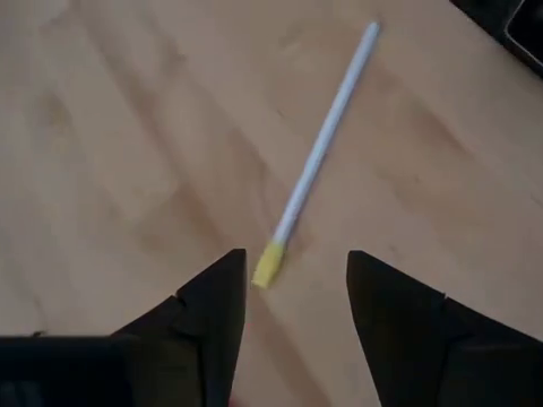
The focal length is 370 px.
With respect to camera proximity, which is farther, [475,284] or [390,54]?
[390,54]

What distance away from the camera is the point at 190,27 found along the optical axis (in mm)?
263

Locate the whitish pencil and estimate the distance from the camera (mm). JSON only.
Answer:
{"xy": [319, 147], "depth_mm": 221}

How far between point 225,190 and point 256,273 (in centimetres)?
5.5

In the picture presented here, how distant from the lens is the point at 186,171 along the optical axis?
23.7 cm

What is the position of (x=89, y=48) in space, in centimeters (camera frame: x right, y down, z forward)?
(-13.8, -11.8, 27.7)

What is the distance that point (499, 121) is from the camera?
206 mm

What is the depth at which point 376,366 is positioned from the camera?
0.284 ft

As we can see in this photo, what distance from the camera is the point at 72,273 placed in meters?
0.24

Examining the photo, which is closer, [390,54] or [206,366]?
[206,366]

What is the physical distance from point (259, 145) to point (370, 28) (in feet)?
0.34

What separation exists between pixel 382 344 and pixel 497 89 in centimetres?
19.1

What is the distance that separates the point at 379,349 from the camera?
0.08 metres

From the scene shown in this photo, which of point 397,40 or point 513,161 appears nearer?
point 513,161

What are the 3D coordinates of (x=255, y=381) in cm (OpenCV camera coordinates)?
(-0.9, 9.7, 19.9)

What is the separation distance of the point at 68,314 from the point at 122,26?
0.21 meters

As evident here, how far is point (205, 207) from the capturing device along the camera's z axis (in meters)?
0.23

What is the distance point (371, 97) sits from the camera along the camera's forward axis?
0.735 ft
